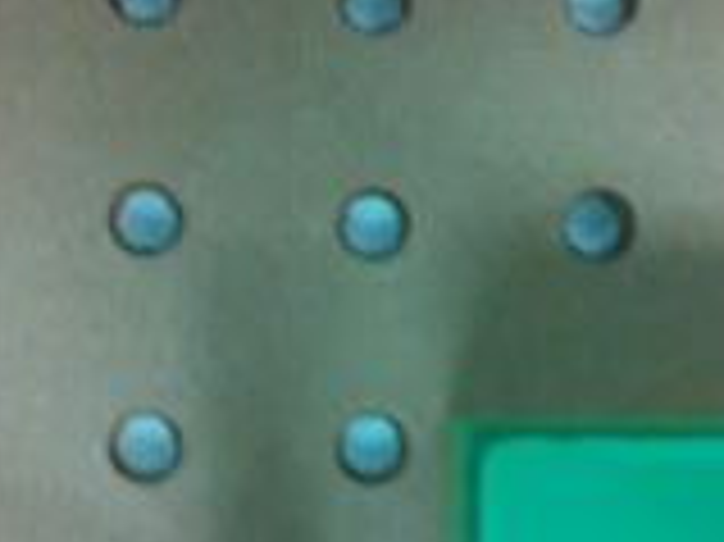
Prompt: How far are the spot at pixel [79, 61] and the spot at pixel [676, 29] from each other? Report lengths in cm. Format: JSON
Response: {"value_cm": 6.6}

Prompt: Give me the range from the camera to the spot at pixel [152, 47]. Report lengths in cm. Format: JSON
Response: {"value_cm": 15.5}

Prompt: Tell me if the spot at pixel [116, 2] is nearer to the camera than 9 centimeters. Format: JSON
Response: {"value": false}

